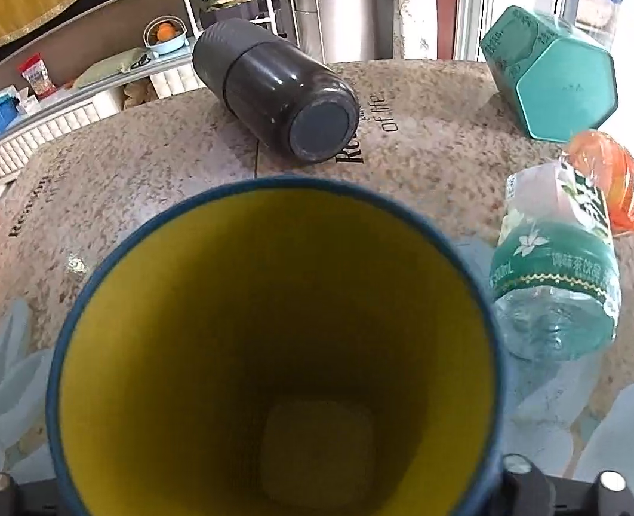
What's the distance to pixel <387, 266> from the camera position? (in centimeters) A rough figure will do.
Its depth is about 7 centimetres.
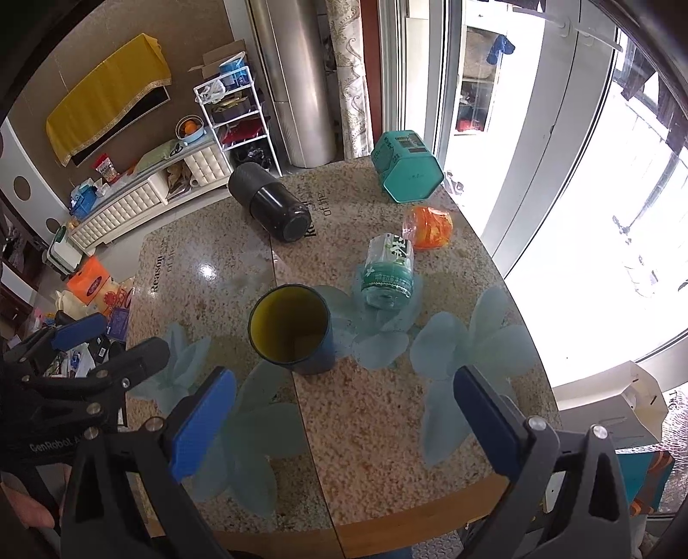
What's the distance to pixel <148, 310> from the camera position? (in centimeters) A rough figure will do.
Its depth is about 39 centimetres.
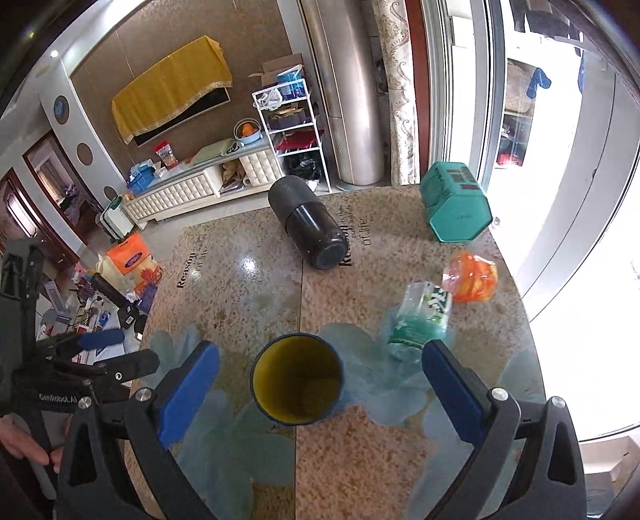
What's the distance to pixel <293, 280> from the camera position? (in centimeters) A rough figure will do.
Its depth is about 38 centimetres.
